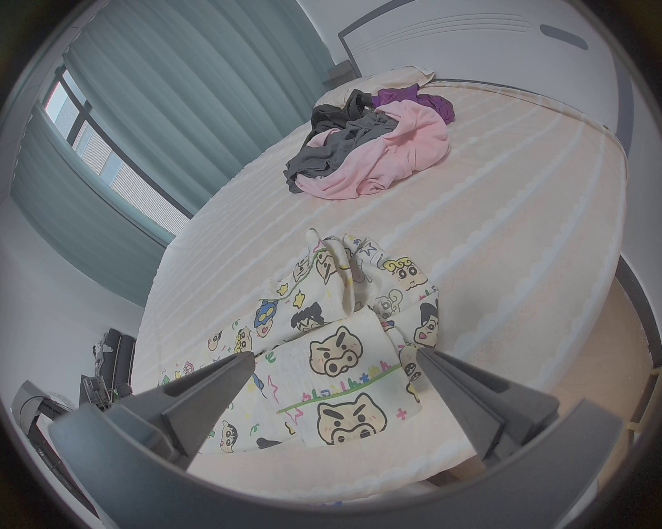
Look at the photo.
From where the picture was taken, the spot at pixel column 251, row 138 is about 1.149 metres away.
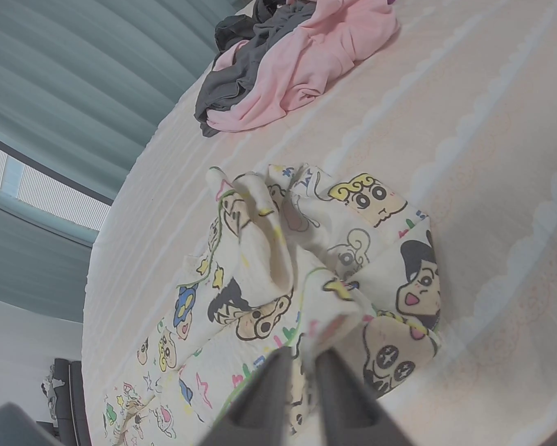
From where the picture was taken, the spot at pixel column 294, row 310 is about 0.107 metres away.
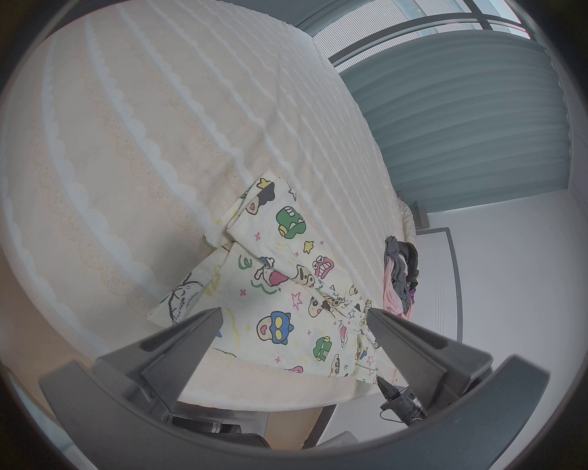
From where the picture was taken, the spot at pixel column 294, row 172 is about 0.250 metres away.
